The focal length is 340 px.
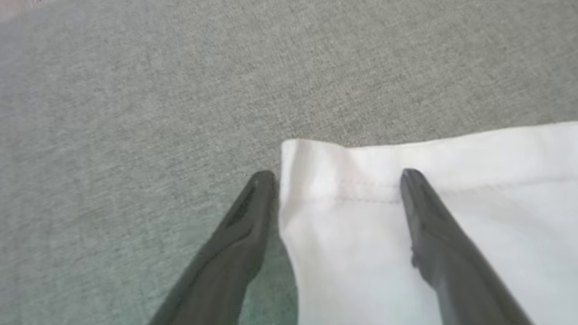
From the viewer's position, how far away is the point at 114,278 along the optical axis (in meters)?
0.113

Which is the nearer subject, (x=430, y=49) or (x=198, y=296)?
(x=198, y=296)

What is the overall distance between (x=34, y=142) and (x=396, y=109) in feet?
0.436

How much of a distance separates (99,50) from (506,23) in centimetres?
16.4

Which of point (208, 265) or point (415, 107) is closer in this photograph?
point (208, 265)

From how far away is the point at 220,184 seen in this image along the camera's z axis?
0.372 feet

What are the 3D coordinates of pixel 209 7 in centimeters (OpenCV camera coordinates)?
(-3.3, -6.6, 14.5)

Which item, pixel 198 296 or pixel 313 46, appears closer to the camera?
pixel 198 296

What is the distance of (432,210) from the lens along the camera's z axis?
8.3 cm

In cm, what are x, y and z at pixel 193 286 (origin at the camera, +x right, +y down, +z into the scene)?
(-1.8, 2.4, 6.9)

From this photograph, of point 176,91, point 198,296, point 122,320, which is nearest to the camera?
point 198,296

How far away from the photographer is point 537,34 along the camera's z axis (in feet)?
0.378

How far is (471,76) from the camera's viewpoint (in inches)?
4.50

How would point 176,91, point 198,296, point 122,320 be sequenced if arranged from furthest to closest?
point 176,91 > point 122,320 > point 198,296

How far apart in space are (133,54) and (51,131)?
1.64 inches

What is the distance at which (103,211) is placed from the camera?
119mm

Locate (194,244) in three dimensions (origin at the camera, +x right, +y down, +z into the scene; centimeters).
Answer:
(-2.9, 2.5, 10.9)

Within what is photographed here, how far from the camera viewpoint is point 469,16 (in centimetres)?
12.2

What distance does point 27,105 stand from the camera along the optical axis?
0.141m

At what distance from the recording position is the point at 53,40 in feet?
0.503

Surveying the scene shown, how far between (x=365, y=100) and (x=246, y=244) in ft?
0.220
